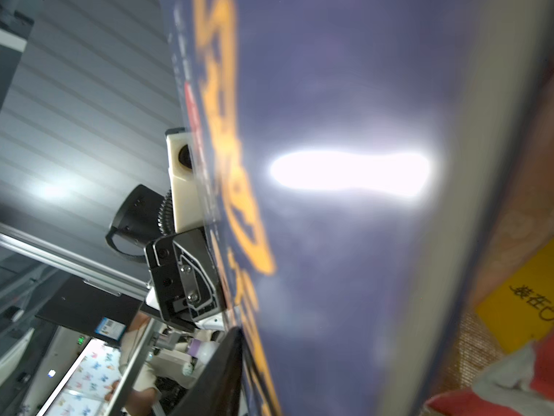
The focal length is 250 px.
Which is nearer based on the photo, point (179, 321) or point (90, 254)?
point (179, 321)

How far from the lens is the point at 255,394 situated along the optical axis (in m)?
0.086

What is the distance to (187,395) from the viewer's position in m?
0.065

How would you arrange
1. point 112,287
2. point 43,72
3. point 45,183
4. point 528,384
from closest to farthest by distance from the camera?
point 528,384 → point 43,72 → point 45,183 → point 112,287

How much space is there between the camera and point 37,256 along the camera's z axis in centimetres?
66.5

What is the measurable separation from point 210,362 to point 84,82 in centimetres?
72.8

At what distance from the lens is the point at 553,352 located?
117 millimetres

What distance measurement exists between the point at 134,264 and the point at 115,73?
45.4cm

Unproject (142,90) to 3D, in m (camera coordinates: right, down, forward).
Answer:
(-0.319, -0.262, 0.601)

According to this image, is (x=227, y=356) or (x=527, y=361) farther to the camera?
(x=527, y=361)

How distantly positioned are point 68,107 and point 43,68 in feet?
0.275

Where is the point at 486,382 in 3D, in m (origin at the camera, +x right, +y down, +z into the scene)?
(0.117, 0.090, 0.132)

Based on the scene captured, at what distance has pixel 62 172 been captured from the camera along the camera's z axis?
2.073 ft

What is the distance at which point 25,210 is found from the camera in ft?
2.123

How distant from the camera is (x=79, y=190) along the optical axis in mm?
648

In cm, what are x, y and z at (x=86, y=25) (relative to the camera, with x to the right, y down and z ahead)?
(-41.5, -37.3, 55.5)

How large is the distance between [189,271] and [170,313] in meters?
0.040

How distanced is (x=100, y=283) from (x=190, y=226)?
2.207 feet

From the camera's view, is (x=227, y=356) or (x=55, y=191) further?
(x=55, y=191)

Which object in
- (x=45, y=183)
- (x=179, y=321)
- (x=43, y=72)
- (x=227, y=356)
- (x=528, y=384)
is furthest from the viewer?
(x=45, y=183)

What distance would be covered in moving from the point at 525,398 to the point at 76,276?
0.943m

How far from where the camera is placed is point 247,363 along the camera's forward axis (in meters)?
0.087

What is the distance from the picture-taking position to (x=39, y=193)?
25.19 inches
